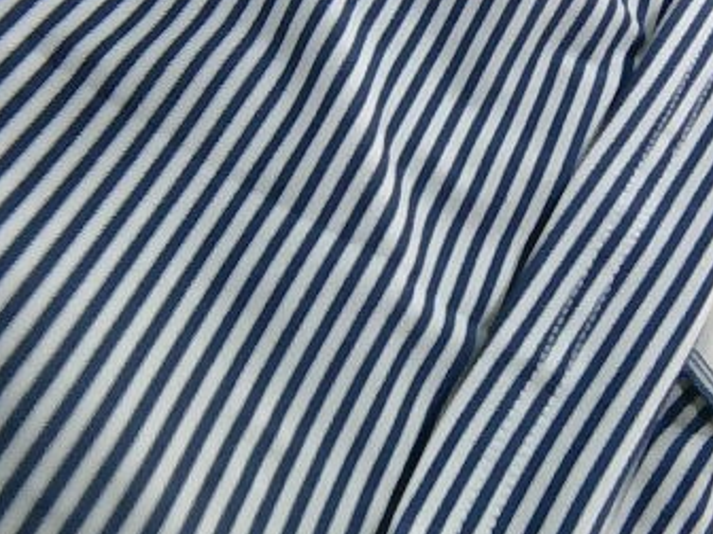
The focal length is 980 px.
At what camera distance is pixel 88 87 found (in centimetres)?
22.0

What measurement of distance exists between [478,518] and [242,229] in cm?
8.1

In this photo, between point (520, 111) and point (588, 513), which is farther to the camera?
point (520, 111)

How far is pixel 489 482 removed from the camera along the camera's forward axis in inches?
8.12

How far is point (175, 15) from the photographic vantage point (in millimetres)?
236

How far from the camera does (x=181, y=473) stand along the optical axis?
0.631 ft

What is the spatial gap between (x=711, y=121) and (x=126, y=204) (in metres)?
0.15

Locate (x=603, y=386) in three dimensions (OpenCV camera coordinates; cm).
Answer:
(5.6, 2.7, 22.2)

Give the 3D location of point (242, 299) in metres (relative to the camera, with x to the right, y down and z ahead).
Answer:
(-0.025, 0.007, 0.212)

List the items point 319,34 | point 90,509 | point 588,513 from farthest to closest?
point 319,34
point 588,513
point 90,509

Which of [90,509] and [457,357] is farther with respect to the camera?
[457,357]

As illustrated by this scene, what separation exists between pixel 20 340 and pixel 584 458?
121 mm

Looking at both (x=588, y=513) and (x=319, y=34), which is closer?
(x=588, y=513)

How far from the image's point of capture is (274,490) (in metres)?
0.20

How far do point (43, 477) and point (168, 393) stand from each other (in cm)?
2.9

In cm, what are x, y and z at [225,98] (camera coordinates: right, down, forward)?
(-3.0, -3.9, 22.9)

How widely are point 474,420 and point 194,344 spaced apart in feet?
0.20

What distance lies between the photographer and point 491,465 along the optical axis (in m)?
0.21

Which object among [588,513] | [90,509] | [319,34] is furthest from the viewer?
[319,34]

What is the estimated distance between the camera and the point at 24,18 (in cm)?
21.9

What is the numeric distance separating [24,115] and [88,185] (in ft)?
0.07

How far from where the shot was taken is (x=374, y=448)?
21.1 centimetres

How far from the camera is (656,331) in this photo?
9.10 inches
